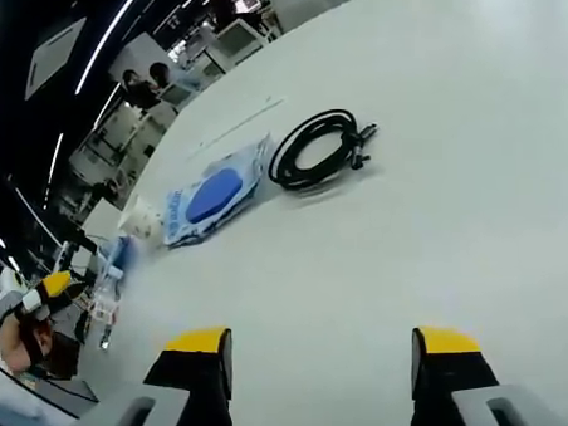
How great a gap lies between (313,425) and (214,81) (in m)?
3.42

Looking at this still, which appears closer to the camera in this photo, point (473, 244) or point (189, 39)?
point (473, 244)

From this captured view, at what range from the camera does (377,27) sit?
0.41 metres

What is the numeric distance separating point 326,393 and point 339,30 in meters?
0.66

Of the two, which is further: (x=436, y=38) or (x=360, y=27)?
(x=360, y=27)

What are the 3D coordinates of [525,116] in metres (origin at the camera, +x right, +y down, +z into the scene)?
(0.201, -0.084, 0.143)

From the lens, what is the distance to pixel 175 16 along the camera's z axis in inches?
102.47

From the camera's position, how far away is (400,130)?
228 mm

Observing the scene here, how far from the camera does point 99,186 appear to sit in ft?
14.08

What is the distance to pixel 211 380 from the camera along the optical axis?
7.0cm

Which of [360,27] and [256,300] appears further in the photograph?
[360,27]

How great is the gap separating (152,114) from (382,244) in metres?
4.05

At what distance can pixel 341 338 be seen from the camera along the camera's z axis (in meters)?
0.16

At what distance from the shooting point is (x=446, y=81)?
22.1cm

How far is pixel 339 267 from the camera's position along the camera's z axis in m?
0.19

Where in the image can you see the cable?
(321, 148)

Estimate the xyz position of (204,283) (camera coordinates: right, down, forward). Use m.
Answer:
(-0.093, 0.080, 0.290)

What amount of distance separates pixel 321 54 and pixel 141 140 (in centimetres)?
471.4
